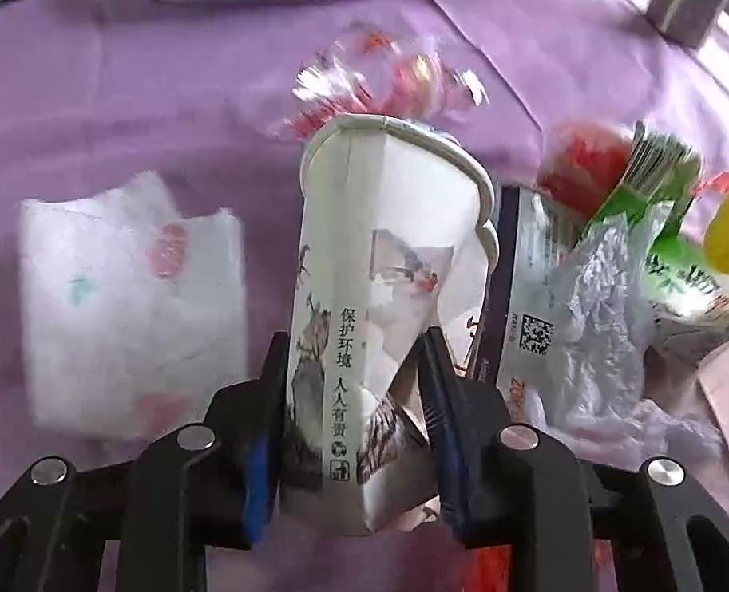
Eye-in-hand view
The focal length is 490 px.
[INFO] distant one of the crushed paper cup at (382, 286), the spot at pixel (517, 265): The spot at pixel (517, 265)
